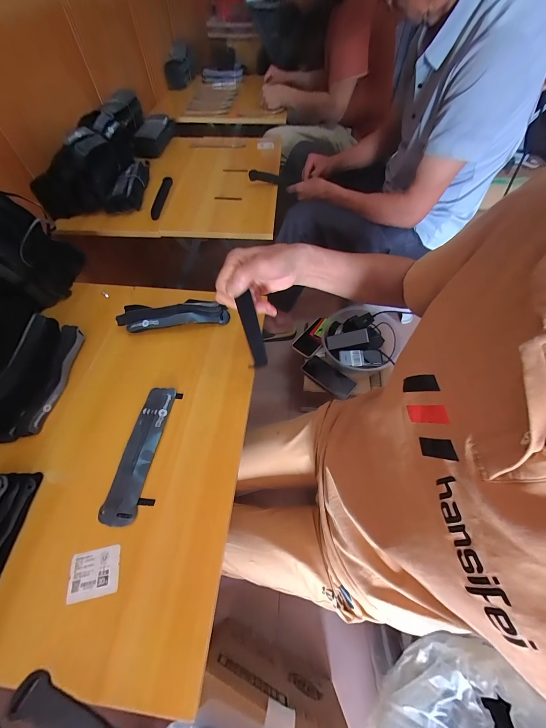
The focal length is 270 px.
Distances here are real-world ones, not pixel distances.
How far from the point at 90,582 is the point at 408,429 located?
409mm

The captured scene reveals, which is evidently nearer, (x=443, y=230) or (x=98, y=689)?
(x=98, y=689)

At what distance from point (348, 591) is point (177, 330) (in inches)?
20.05

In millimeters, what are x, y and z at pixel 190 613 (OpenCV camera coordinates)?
(-96, 290, 315)

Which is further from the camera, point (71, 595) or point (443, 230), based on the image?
point (443, 230)

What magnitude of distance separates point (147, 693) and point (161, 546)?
4.95 inches

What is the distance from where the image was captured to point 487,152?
0.636 meters

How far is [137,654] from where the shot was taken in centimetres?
29.2

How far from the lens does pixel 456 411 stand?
8.04 inches

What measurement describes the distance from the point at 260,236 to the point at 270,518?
2.109 feet

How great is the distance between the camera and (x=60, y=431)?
0.431 meters

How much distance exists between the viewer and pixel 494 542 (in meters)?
0.168

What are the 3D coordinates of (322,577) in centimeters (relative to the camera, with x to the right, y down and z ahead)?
(7.1, 30.5, 38.7)

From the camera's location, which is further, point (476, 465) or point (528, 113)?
point (528, 113)

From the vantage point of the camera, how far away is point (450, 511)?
0.194 metres

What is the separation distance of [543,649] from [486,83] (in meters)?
0.827

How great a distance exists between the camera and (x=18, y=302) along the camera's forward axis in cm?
47.3

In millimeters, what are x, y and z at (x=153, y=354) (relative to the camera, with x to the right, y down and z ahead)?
(-225, -17, 512)

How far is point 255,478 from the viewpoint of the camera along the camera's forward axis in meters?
0.489

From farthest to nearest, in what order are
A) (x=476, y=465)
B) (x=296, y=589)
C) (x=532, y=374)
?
(x=296, y=589) → (x=476, y=465) → (x=532, y=374)

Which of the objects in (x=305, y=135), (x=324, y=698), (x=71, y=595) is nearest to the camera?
(x=71, y=595)

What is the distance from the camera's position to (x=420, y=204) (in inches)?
26.62

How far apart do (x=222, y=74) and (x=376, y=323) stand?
4.562 feet
